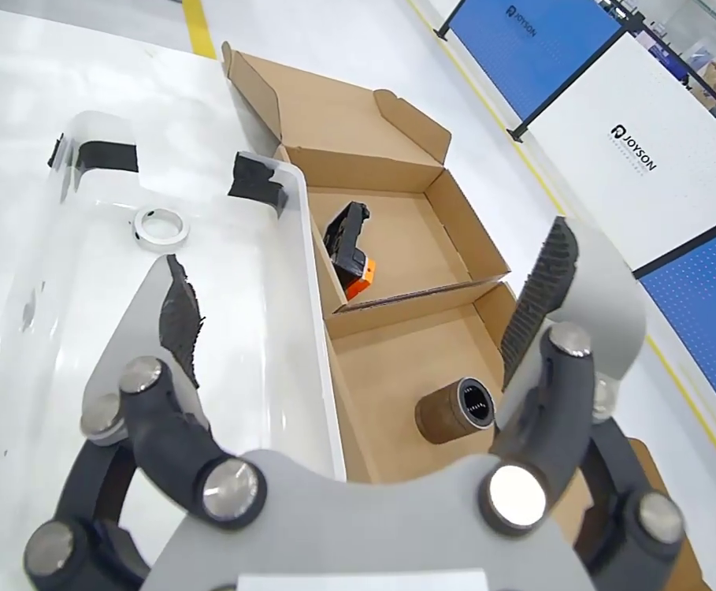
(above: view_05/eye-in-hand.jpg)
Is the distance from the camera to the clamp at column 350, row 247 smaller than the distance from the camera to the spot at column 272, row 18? Yes.
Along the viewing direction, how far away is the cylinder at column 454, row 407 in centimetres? 38.4 cm.
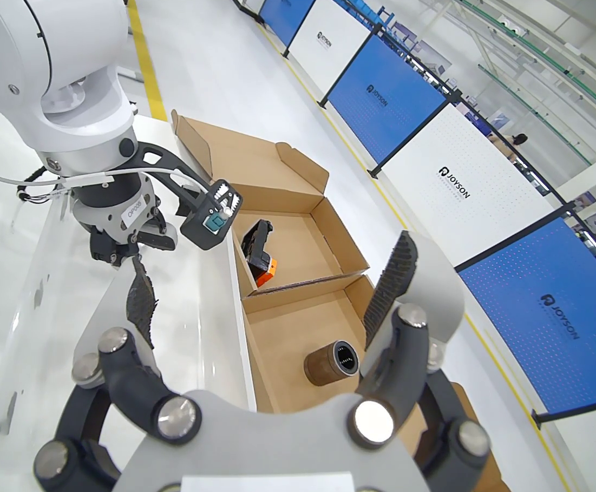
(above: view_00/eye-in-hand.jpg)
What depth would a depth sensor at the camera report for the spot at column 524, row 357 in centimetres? 228.3 cm.
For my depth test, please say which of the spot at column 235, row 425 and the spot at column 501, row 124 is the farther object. The spot at column 501, row 124.
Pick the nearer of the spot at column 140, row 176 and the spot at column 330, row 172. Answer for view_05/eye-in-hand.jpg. The spot at column 140, row 176.
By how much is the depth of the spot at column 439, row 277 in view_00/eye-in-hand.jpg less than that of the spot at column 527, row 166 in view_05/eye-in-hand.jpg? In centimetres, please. 252.8 cm.
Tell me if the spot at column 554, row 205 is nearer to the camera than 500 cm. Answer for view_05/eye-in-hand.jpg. Yes.
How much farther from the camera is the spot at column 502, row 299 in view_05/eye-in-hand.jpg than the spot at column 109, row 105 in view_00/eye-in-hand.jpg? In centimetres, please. 35.8 cm.
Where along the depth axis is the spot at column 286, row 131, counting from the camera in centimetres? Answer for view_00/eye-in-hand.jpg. 240.2 cm.
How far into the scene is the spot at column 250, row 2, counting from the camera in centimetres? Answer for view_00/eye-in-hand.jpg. 403.3 cm.
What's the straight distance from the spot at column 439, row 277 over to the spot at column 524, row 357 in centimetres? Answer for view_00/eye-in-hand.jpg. 307.5 cm.
